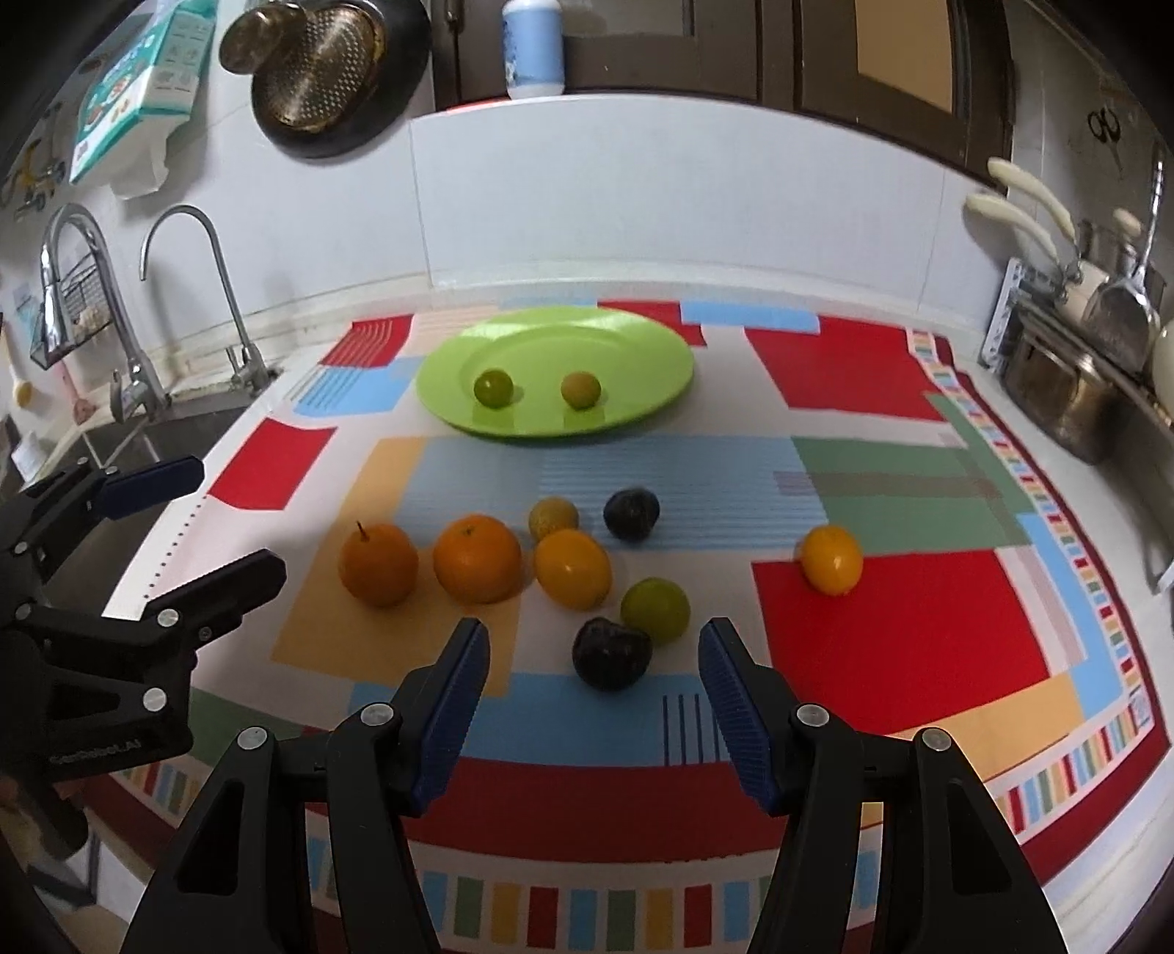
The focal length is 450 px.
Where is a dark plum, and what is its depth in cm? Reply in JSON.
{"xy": [611, 652], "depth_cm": 16.0}
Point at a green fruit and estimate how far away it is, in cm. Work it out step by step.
Position in the image: (655, 611)
Edge pixels: (628, 590), (687, 628)
Apparent span = sqrt((687 - 628)**2 + (628 - 590)**2) = 70 px
Physical span ~ 2.9 cm
Depth = focal length * physical span / apparent span = 450 * 2.9 / 70 = 18.6 cm
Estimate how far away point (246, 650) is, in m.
0.176
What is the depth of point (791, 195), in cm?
35.3
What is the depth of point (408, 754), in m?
0.066
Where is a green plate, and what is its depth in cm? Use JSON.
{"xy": [646, 346], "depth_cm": 36.8}
